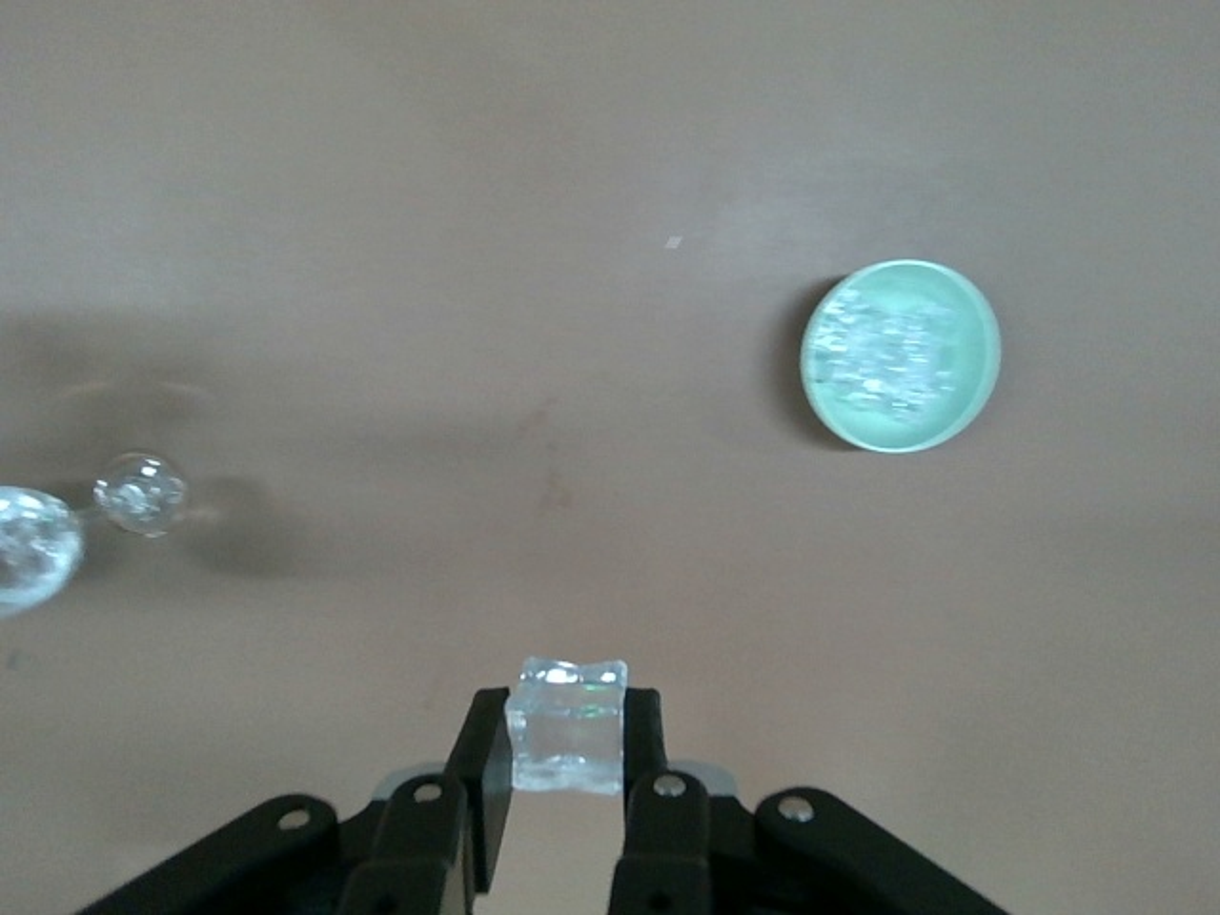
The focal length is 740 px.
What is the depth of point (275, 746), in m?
0.63
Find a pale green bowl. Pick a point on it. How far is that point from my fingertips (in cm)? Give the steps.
Where the fingertips would meet: at (565, 729), depth ≈ 16.4 cm
Pale green bowl: at (904, 290), depth ≈ 54.6 cm
Forward = object depth - fingertip depth = 54.6 - 16.4 = 38.2 cm
Right of the fingertips ≈ 22.6 cm
Down from the fingertips ≈ -18.6 cm
Distance = sqrt(forward^2 + right^2 + down^2) = sqrt(38.2^2 + 22.6^2 + (-18.6)^2) = 48.1 cm
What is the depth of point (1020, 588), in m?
0.61
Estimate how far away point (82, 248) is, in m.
0.55
